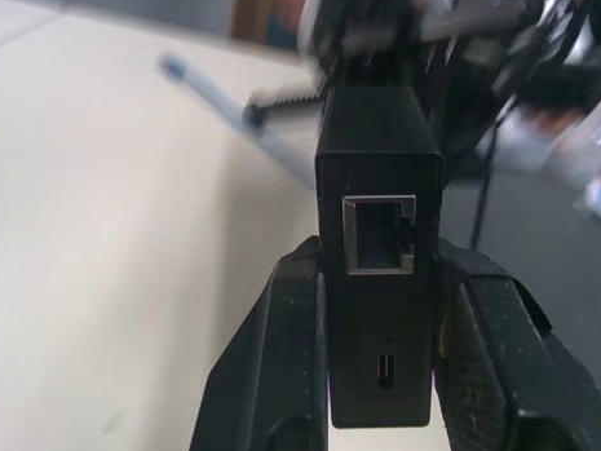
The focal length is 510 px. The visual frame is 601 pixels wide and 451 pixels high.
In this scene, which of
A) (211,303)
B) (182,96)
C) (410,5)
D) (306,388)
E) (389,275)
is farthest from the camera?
(182,96)

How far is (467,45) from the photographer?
0.173 meters

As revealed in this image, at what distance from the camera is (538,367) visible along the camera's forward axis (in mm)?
59

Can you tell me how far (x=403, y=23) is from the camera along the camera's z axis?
0.559ft

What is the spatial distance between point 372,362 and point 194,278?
0.197m

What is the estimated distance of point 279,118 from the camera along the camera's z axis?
21.2cm

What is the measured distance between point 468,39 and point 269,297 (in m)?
0.138

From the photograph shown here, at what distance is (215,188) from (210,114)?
12.0 cm

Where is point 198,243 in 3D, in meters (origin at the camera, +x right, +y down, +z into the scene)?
(-0.058, 0.010, 0.299)

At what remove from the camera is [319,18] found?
0.173m

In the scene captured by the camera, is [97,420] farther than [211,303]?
No

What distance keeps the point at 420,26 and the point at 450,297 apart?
0.123 metres

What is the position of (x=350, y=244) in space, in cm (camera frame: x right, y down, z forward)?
(0.8, 0.3, 8.5)

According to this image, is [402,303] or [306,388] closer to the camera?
[306,388]

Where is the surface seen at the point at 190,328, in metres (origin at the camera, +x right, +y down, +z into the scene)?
(-0.052, 0.049, 0.247)

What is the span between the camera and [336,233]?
0.085 meters

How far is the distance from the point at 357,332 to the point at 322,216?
22 millimetres

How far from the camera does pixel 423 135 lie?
3.50 inches

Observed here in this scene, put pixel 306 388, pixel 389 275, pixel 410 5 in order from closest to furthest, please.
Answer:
pixel 306 388 < pixel 389 275 < pixel 410 5

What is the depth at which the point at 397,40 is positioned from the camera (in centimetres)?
17.3

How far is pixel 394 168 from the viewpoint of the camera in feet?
0.265

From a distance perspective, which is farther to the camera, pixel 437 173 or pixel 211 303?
pixel 211 303
